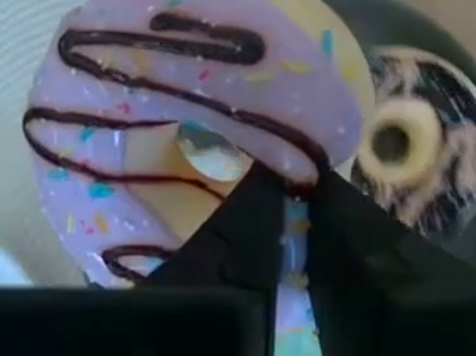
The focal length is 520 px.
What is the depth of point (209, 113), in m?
0.096
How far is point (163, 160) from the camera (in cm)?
10.2
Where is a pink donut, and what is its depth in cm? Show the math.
Position in the image: (166, 49)
Opposite edges: (36, 179), (304, 32)
Apparent size = sqrt((304 - 36)^2 + (179 - 32)^2) = 306 px
True size ≈ 6.2 cm
Depth = focal length * true size / apparent size = 520 * 6.2 / 306 = 10.5 cm
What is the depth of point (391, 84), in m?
0.202
